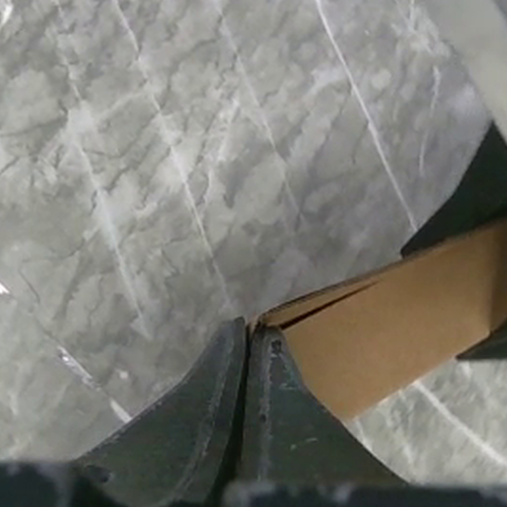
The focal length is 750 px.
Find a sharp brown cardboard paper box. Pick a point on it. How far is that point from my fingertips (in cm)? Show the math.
Where the fingertips would meet: at (254, 340), depth ≈ 14.9 cm
Sharp brown cardboard paper box: at (376, 331), depth ≈ 16.8 cm
Ahead = object depth - fingertip depth = 16.8 - 14.9 = 1.9 cm
Right of the fingertips ≈ 2.7 cm
Down from the fingertips ≈ 0.0 cm
Total distance = √(ahead² + right² + down²) = √(1.9² + 2.7² + 0.0²) = 3.3 cm
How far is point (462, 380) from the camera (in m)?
0.273
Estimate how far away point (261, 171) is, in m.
0.258
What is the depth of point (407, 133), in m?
0.283
